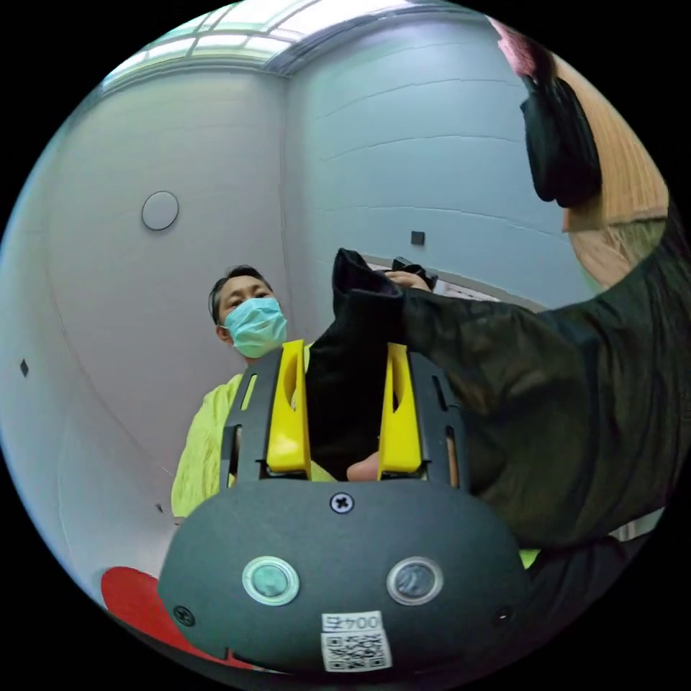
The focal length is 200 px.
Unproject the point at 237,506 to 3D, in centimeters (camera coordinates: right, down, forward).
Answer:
(-3.0, 4.2, 4.1)

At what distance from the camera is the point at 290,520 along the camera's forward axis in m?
0.039

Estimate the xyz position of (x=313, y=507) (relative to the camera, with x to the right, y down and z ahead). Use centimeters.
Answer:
(-0.9, 4.0, 4.3)

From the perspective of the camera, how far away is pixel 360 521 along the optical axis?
0.131 feet

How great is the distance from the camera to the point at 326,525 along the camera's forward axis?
3.9cm

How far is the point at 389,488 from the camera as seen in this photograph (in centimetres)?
4.7

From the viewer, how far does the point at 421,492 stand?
0.148ft

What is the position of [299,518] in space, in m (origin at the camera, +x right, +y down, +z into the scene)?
(-0.012, 0.042, 0.040)

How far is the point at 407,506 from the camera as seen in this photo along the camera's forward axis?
42mm

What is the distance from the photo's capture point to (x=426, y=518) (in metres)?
0.039

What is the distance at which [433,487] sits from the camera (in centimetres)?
4.6

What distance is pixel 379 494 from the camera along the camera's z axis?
0.046 meters
